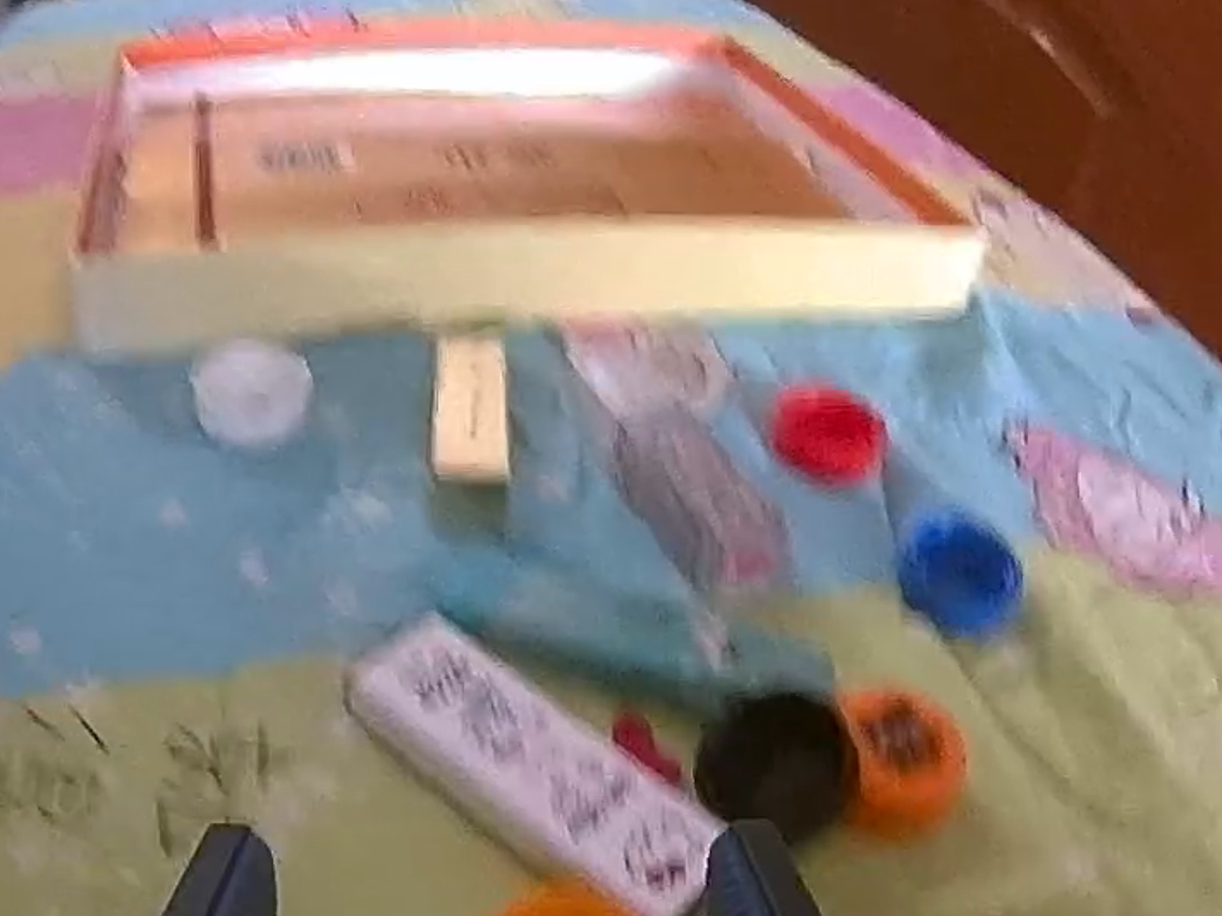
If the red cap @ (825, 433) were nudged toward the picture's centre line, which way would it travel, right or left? Left
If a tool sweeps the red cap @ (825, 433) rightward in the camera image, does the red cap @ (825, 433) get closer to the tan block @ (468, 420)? No
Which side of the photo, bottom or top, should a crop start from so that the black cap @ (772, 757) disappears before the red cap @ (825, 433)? Bottom
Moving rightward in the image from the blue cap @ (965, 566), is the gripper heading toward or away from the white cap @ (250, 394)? Away from
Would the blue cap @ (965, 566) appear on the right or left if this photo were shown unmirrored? Right
